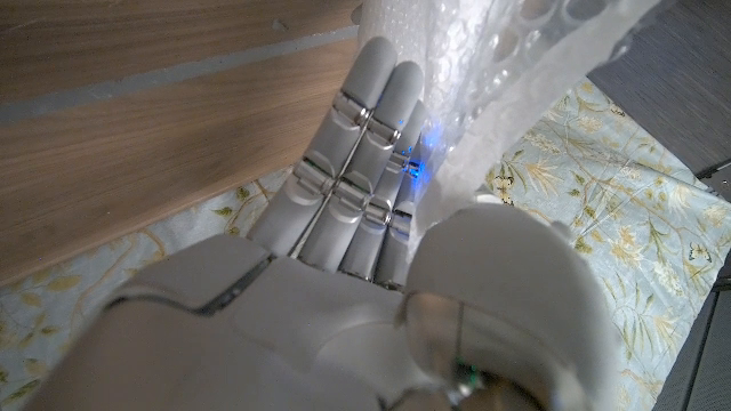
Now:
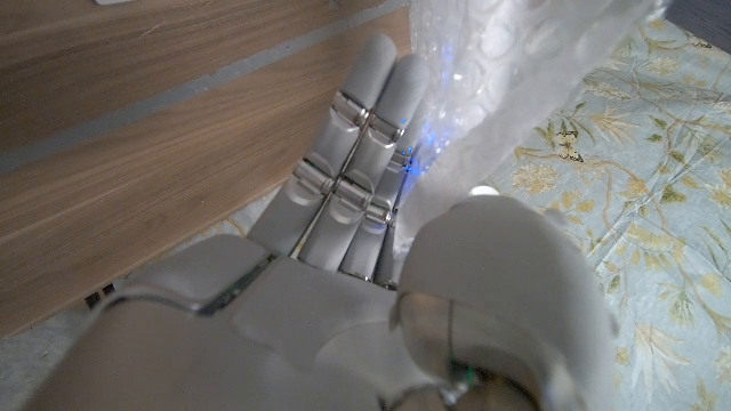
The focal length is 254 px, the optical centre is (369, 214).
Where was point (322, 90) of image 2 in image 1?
[264, 107]
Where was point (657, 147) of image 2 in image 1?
[575, 201]
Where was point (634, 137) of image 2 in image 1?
[558, 190]
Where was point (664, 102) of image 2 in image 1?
[584, 160]
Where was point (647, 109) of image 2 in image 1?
[570, 165]
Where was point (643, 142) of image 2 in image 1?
[564, 195]
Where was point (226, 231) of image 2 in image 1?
[143, 244]
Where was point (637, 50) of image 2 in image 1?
[571, 106]
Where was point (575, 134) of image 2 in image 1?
[511, 179]
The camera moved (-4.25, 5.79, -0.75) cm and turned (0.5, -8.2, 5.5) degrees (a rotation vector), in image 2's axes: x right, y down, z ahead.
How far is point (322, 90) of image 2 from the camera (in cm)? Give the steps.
Same point in image 1: (264, 107)
Lens distortion: small, but non-square pixels can throw off triangulation
Depth by eye ≈ 45.7 cm
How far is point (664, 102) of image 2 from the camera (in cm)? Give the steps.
Same point in image 1: (584, 160)
Lens distortion: small, but non-square pixels can throw off triangulation
Depth by eye ≈ 60.4 cm
